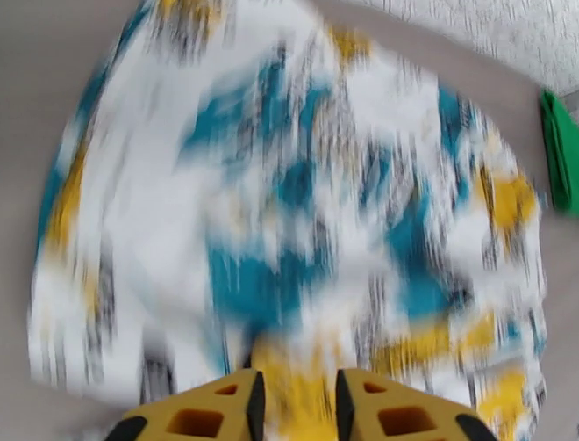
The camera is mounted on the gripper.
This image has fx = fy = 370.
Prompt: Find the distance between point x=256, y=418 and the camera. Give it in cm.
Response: 7.7

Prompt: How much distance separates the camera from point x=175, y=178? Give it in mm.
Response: 218

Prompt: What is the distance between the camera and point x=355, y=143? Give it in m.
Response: 0.283

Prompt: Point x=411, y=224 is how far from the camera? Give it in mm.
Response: 288

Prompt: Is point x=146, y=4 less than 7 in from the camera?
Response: no

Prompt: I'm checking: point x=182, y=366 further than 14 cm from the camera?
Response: yes

